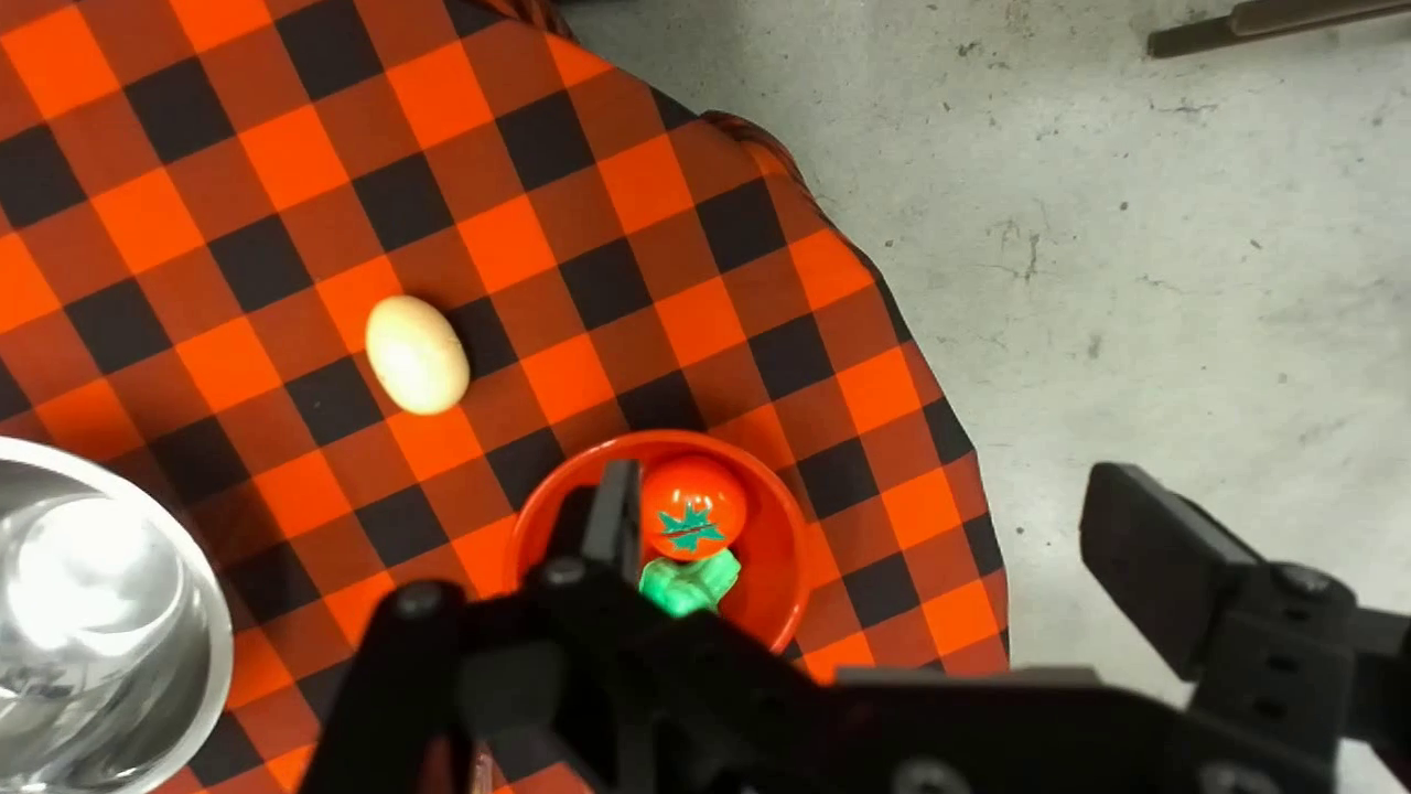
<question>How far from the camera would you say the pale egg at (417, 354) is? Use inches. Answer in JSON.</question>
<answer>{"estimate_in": 15.8}</answer>
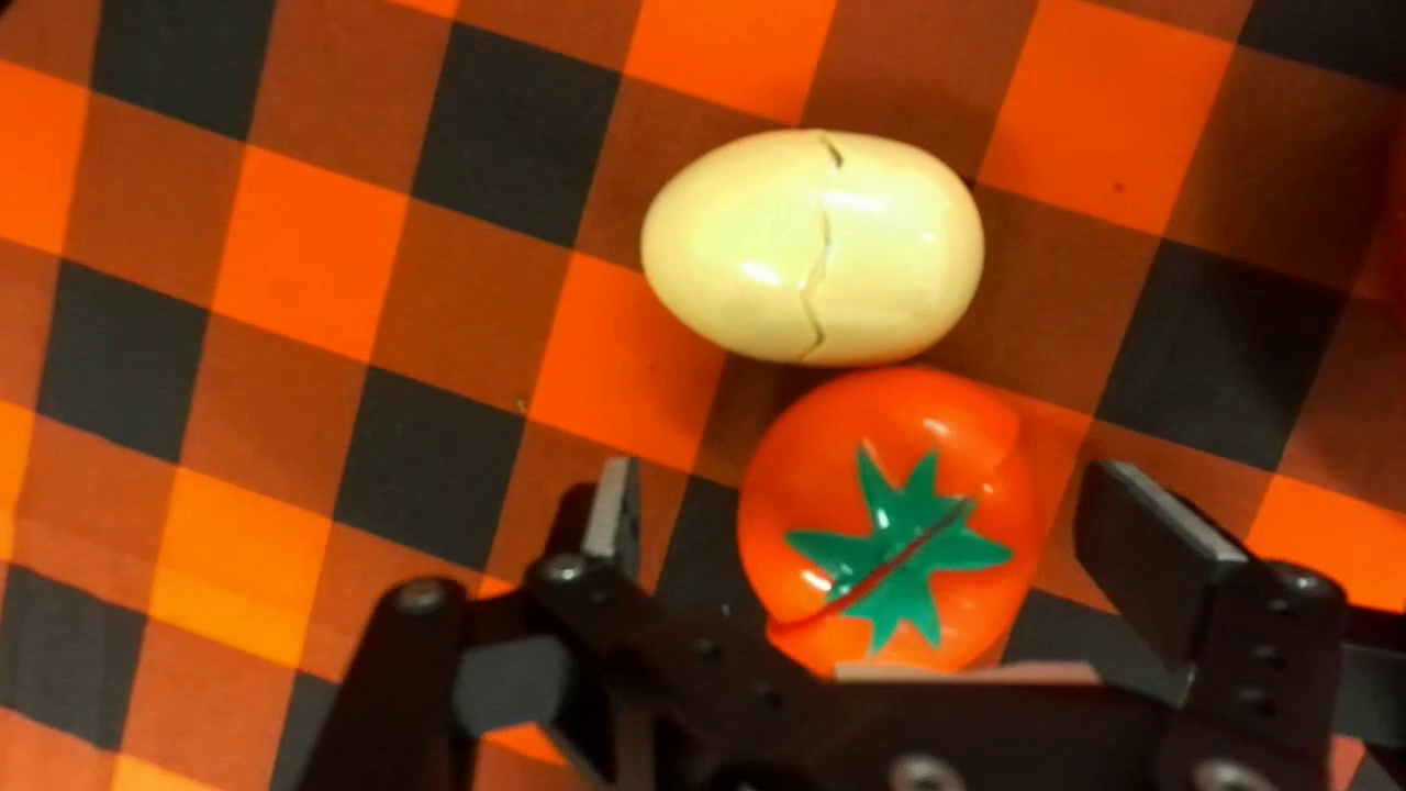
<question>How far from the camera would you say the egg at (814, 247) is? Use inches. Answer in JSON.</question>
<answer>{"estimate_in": 5.5}</answer>
